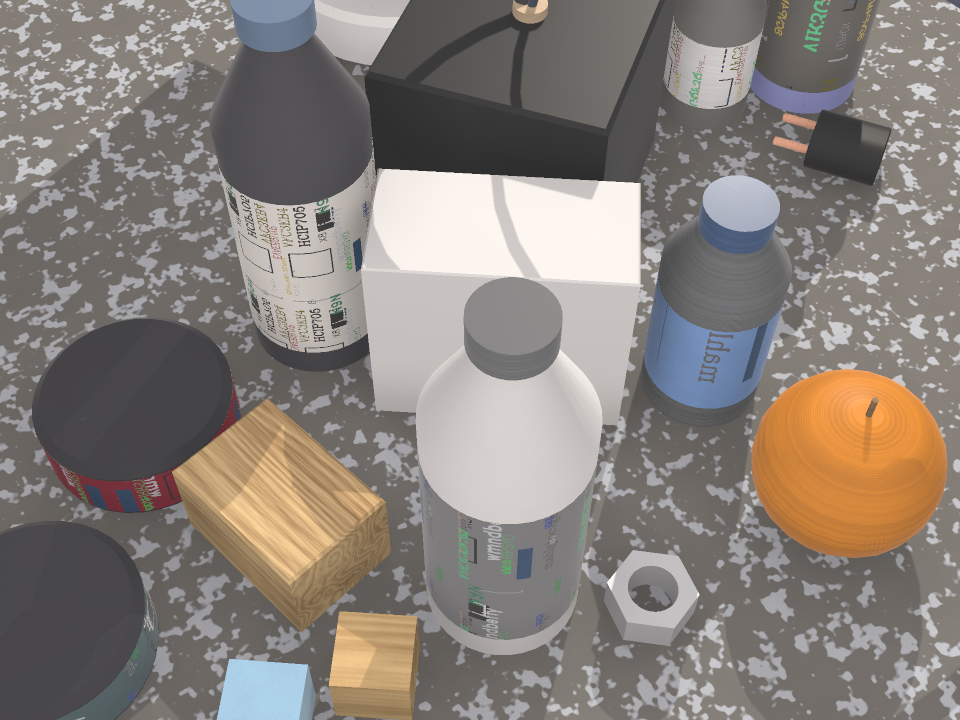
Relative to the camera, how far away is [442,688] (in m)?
0.508

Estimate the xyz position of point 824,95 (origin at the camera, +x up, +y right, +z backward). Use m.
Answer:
(0.142, 0.185, -0.692)

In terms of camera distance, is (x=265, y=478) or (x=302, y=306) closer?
(x=265, y=478)

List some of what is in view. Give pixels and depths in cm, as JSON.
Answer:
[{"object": "cube", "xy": [375, 665], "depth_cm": 48.1}]

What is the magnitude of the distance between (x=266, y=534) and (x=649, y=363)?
0.188 m

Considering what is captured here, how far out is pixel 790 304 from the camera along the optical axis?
2.044 feet

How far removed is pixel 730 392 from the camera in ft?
1.839

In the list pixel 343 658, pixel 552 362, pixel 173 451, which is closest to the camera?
pixel 552 362

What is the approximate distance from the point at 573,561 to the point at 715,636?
0.083 metres

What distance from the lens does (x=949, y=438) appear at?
22.75 inches

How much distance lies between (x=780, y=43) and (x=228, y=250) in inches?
12.02

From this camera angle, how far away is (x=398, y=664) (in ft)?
1.580

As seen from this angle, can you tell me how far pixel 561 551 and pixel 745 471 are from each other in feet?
0.462

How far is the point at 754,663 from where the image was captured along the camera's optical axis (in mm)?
514

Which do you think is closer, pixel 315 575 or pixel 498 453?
pixel 498 453

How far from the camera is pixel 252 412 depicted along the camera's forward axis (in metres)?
0.530

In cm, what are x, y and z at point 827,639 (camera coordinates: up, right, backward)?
(-11.3, 14.0, -52.0)

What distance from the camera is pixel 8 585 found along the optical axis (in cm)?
49.5
